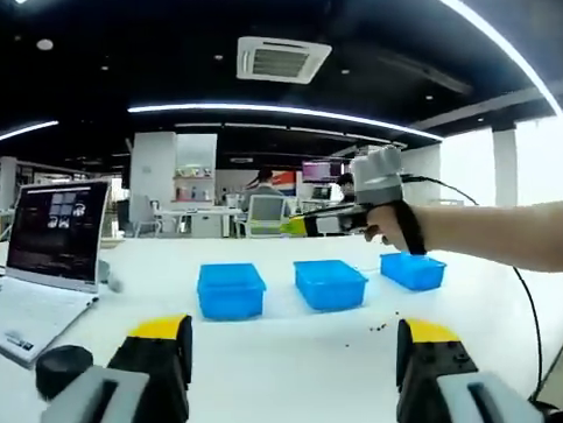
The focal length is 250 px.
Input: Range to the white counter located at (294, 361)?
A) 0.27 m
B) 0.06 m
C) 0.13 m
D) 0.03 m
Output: A
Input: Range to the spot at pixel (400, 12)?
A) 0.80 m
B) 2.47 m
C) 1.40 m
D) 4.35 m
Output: C
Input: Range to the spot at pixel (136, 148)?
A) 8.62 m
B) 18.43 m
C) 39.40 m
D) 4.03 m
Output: D
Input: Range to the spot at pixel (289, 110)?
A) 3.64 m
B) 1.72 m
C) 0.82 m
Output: A
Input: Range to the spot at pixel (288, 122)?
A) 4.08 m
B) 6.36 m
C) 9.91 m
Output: A
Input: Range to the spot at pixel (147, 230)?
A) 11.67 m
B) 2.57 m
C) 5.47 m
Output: B
